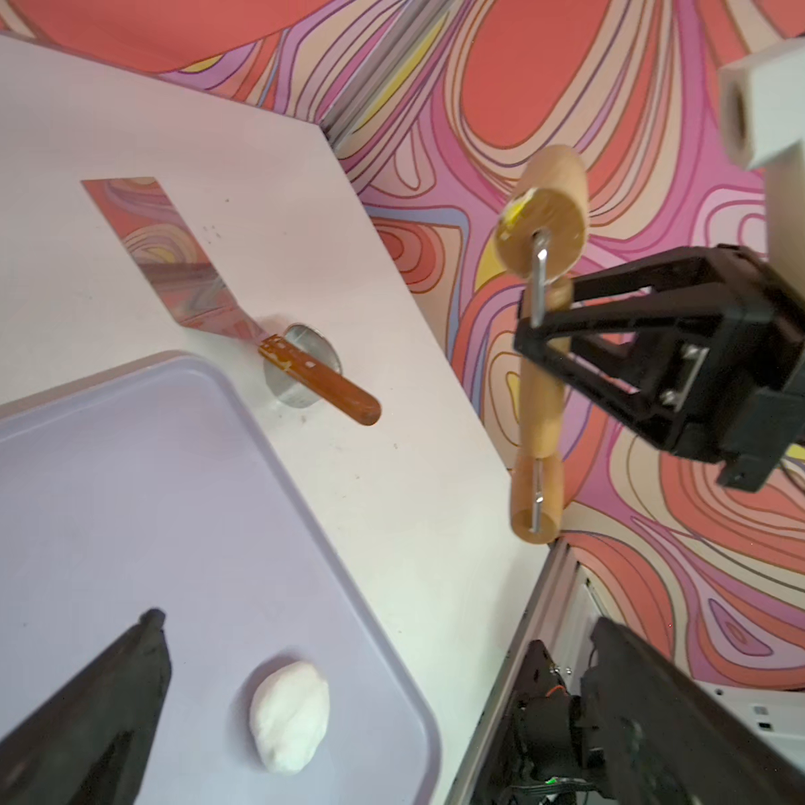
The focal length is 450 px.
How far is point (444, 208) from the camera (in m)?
0.685
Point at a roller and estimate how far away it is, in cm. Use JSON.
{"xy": [540, 233], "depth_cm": 15.3}
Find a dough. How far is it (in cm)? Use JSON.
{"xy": [289, 700], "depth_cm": 29.3}
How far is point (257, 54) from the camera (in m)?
0.564
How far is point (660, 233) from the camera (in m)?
0.540
